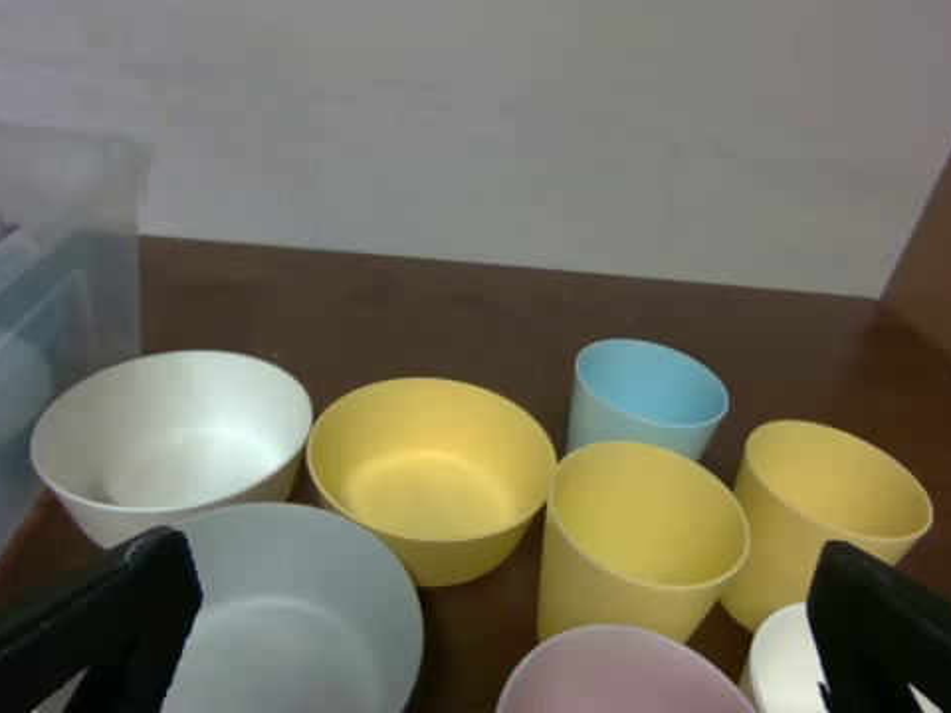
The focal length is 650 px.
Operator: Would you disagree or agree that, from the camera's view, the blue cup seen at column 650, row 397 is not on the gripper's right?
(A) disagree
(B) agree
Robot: (A) disagree
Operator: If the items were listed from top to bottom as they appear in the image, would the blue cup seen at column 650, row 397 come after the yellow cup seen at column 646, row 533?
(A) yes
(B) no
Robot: (B) no
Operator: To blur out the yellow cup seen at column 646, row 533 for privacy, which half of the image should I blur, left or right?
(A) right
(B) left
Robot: (A) right
